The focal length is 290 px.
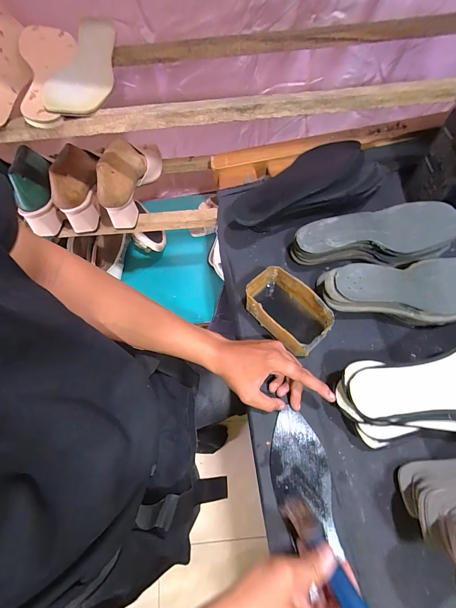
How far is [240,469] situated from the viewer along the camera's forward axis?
3.592 feet

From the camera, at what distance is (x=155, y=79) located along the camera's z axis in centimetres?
76.8

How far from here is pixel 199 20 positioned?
0.62 meters

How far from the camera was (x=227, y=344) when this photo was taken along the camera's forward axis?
16.45 inches

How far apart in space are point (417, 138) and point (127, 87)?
2.314ft

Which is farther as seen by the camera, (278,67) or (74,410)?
(278,67)

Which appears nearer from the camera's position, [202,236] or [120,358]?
[120,358]

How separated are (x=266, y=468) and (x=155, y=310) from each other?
25.9cm

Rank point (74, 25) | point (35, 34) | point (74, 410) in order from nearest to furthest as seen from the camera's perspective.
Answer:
point (74, 410) < point (35, 34) < point (74, 25)

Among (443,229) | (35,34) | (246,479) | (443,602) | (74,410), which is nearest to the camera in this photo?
(74,410)

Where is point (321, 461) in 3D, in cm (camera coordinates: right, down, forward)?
(12.4, 20.9, 38.5)

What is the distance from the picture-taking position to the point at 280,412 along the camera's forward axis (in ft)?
1.35

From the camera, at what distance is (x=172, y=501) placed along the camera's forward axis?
344 millimetres

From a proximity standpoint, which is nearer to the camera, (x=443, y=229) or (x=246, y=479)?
(x=443, y=229)

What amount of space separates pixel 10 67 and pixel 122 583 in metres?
0.71

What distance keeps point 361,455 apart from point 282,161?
21.79 inches

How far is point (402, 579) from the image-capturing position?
0.33 meters

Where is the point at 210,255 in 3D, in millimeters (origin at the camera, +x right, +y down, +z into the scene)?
(-47, -134, 797)

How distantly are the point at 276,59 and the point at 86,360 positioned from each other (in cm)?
82.2

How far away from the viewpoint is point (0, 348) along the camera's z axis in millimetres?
199

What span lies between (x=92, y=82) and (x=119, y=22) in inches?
14.43

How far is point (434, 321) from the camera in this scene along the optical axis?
0.44 m

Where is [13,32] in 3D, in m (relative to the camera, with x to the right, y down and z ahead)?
(-0.337, -0.427, 0.455)
